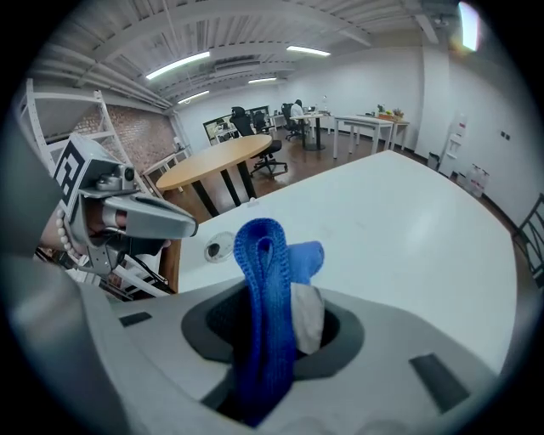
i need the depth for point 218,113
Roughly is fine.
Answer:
439 cm
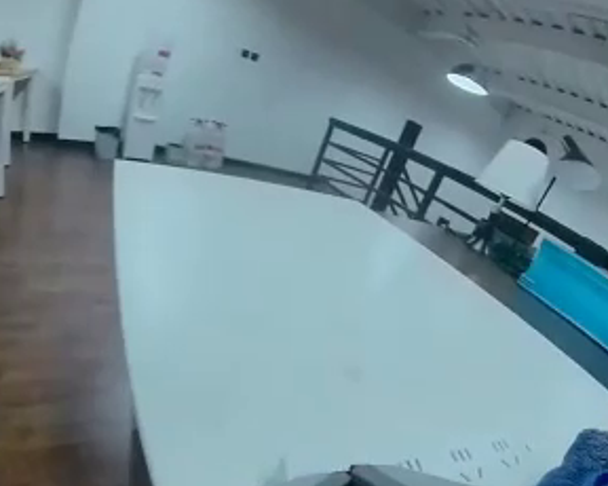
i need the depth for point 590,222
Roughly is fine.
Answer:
326 cm
